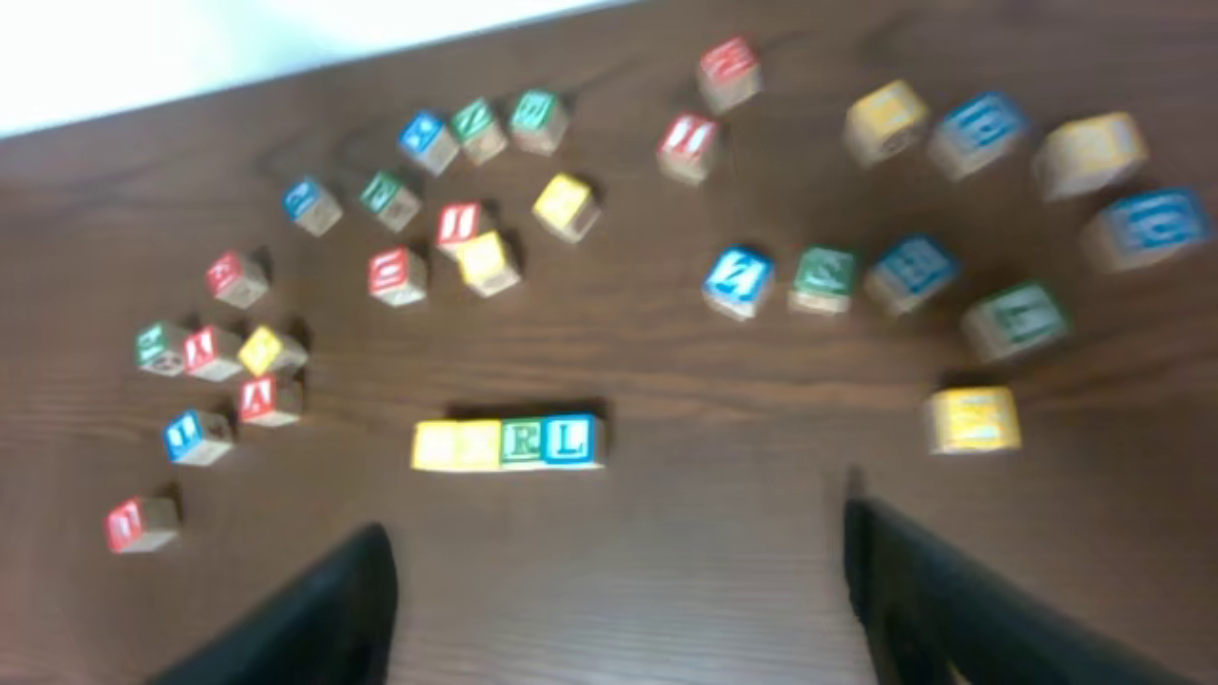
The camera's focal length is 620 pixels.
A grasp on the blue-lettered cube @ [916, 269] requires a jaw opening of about 4.6 cm.
